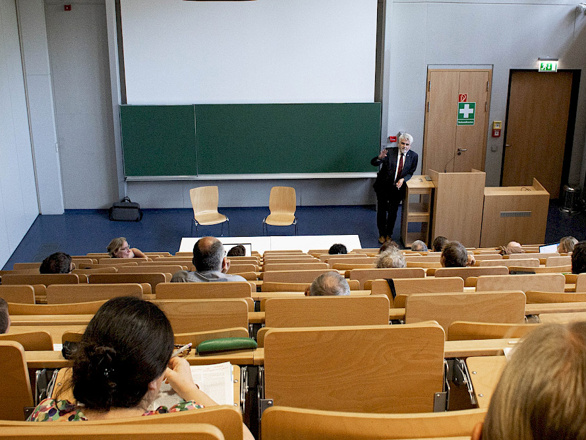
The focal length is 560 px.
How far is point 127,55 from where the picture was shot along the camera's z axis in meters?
9.67

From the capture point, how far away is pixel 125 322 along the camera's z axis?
5.39ft

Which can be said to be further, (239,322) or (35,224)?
(35,224)

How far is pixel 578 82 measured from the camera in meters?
10.6

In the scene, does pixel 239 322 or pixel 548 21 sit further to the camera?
pixel 548 21

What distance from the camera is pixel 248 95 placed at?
9.97 meters

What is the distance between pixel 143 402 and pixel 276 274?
9.89 feet

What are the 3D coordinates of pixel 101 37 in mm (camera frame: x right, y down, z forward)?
(-3342, -3170, 9747)

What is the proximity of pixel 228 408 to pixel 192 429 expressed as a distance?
0.67ft

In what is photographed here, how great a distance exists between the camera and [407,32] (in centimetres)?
1009

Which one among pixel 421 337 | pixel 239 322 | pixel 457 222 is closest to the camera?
pixel 421 337

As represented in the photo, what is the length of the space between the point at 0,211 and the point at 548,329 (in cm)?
829

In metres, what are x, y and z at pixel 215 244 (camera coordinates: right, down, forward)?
(-0.58, 0.18, 4.26)

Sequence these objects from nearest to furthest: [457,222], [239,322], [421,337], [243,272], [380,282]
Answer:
[421,337], [239,322], [380,282], [243,272], [457,222]

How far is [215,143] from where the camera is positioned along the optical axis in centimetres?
1004

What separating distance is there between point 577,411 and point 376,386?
1223 mm

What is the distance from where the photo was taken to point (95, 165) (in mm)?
10294

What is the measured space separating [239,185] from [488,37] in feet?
17.1

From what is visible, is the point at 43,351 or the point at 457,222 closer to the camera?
the point at 43,351

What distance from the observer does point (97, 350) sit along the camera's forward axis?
1.57 m

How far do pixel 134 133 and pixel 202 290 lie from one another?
22.8 feet

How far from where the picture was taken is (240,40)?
9.79 metres

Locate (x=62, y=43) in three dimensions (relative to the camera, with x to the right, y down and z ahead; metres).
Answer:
(-4.01, -3.08, 9.75)
